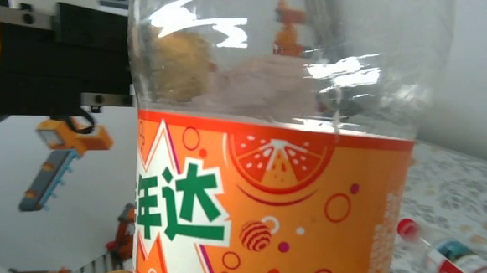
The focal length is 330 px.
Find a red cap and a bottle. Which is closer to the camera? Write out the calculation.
Red cap: pixel (407, 228), depth ≈ 52.0 cm
Bottle: pixel (284, 79), depth ≈ 5.7 cm
Compare the depths: 5.7 < 52.0
Answer: bottle
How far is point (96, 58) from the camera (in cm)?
21.7
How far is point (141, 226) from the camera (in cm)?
6.3
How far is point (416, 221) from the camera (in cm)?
56.6
